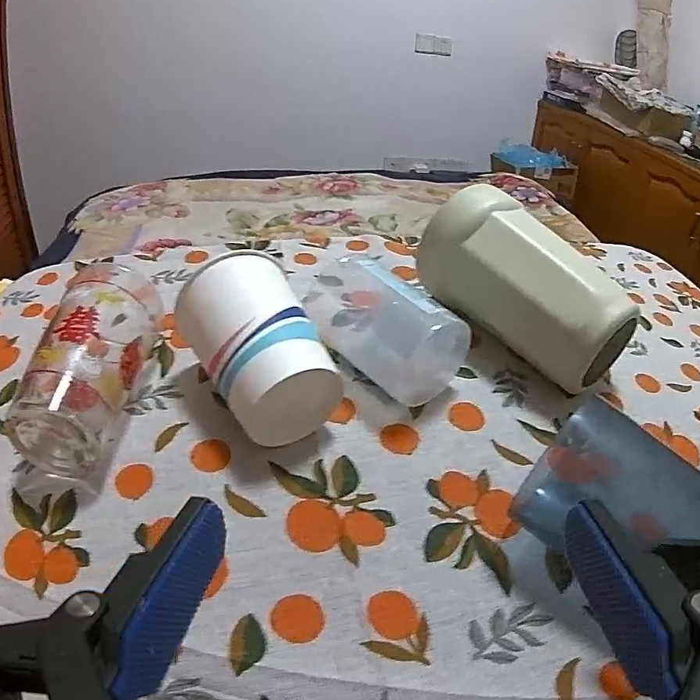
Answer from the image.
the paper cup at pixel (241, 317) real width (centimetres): 6
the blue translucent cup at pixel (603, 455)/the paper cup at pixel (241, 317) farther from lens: paper cup
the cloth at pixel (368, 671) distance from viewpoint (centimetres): 15
